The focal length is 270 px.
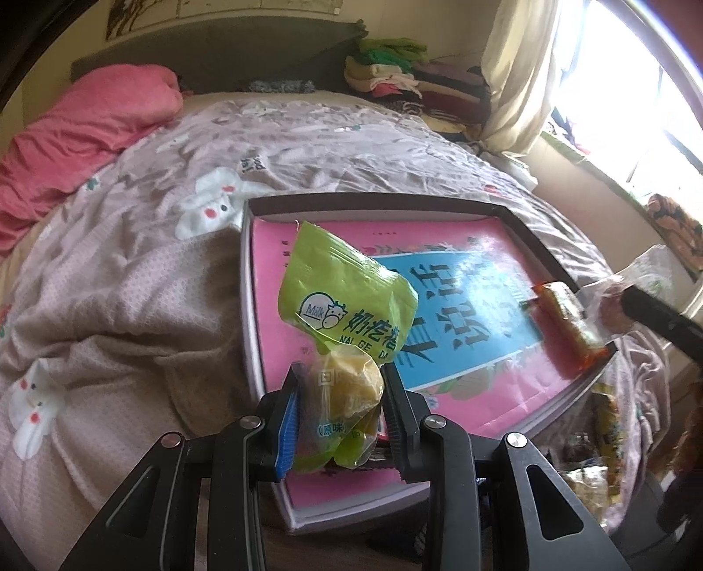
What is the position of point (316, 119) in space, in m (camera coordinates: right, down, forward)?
(-0.076, -0.461, 0.577)

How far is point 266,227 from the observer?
21.5cm

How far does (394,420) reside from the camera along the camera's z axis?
8.4cm

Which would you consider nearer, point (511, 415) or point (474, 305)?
point (511, 415)

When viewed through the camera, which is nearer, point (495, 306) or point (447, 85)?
point (495, 306)

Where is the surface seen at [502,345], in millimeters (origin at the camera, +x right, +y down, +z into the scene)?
(120, 34, 181)

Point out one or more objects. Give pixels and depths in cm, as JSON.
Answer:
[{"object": "orange snack packet", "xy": [567, 325], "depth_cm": 18.2}, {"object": "shallow box", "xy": [374, 203], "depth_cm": 24.7}, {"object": "green milk-snack packet", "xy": [343, 286], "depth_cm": 9.5}]

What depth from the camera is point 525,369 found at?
0.555 ft

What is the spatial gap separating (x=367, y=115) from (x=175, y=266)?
0.803 metres

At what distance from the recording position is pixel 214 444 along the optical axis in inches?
2.74

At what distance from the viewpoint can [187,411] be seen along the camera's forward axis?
0.122 meters

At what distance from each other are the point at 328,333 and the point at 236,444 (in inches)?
2.04

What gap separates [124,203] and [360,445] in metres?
0.351

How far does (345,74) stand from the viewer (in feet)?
4.554

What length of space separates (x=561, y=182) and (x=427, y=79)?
3.512ft

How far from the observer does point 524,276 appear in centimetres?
24.3

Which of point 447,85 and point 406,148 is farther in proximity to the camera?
point 447,85

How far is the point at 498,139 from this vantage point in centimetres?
125.2
